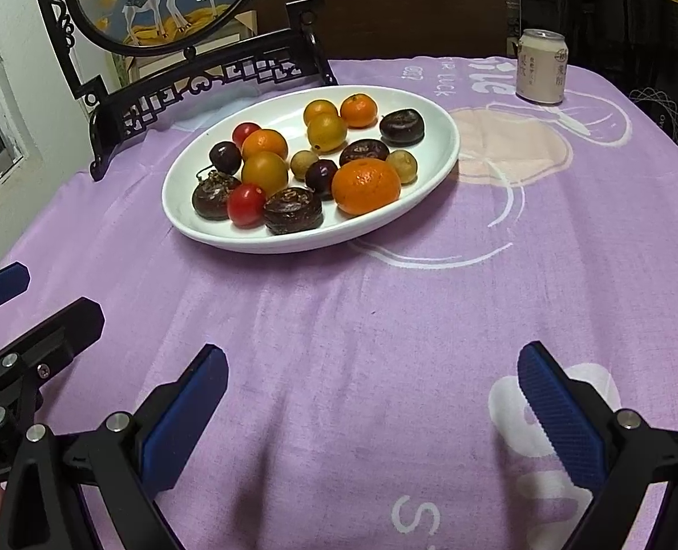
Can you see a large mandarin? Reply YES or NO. YES
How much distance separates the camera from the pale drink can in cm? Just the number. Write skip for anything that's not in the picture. 30.7
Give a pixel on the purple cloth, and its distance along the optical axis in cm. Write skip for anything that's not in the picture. (579, 245), 19.5 centimetres
